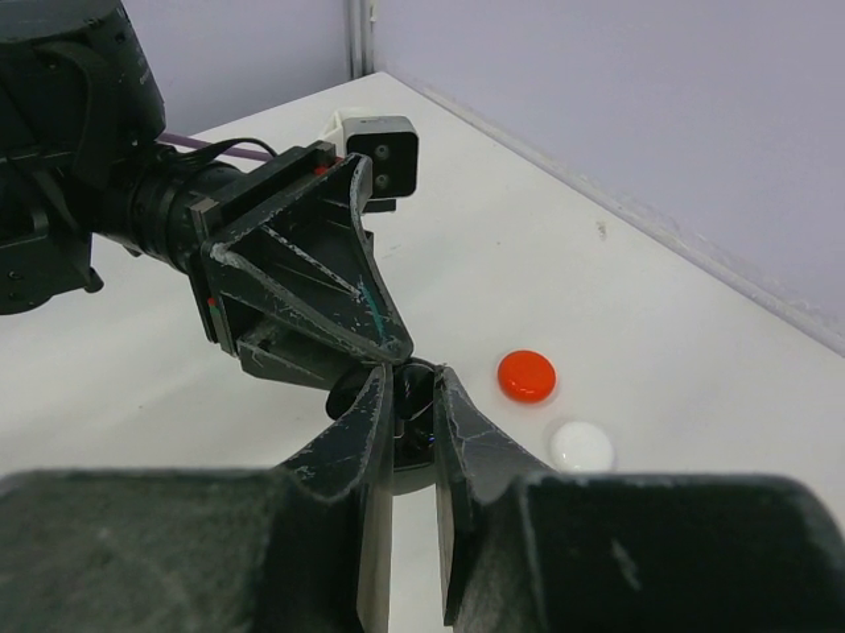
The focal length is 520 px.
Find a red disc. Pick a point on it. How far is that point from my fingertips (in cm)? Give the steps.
Where the fingertips would meet: pixel (416, 376), depth ≈ 14.9 cm
Red disc: pixel (526, 372), depth ≈ 43.6 cm
Forward = object depth - fingertip depth = 43.6 - 14.9 = 28.7 cm
Right of the fingertips ≈ 8.9 cm
Down from the fingertips ≈ 2.9 cm
Total distance = √(forward² + right² + down²) = √(28.7² + 8.9² + 2.9²) = 30.2 cm
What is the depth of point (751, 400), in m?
0.448
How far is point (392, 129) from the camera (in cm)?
27.9
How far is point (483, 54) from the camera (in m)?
0.643
